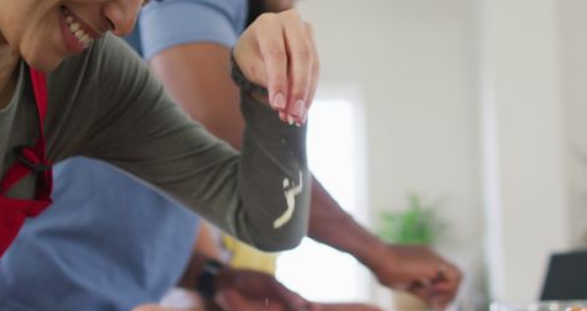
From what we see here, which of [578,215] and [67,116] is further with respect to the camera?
[578,215]

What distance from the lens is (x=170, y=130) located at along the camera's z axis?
1.17m

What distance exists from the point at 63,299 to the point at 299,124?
0.59 m

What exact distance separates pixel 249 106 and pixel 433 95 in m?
6.66

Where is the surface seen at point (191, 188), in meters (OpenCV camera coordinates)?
(-0.11, 0.04, 1.18)

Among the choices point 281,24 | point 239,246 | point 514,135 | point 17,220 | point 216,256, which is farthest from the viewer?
point 514,135

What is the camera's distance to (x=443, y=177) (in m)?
7.53

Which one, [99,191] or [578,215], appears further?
[578,215]

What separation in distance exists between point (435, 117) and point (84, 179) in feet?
20.7

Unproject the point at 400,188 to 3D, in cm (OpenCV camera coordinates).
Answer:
(74, 23, 748)

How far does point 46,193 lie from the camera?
1057 mm

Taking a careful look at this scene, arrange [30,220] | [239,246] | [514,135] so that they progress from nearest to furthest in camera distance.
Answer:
[30,220]
[239,246]
[514,135]

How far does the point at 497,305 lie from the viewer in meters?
1.98

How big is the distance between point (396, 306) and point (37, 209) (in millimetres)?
5395

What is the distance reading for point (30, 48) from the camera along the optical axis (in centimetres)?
88

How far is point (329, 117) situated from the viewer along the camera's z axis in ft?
24.9

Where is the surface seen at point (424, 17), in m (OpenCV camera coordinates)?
(0.93, -0.97, 7.60)

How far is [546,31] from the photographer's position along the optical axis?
626 centimetres

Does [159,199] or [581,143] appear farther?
[581,143]

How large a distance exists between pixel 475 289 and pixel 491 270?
1.07 feet

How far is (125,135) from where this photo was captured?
1159 mm

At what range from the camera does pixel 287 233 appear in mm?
1113

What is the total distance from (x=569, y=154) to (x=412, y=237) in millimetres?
1198
